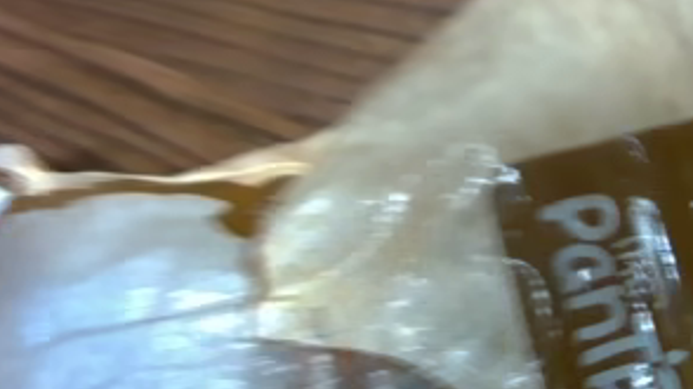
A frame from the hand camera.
Q1. Give the depth of pixel (550, 239) relative to the camera. Answer in mm.
A1. ~148 millimeters

Q2. I'm wondering how far pixel (408, 114) is from pixel (57, 347). Answer in mm.
A2. ~90 millimeters

Q3. What's the distance from my viewpoint to pixel (458, 53) (mm)?
A3. ~172 millimeters

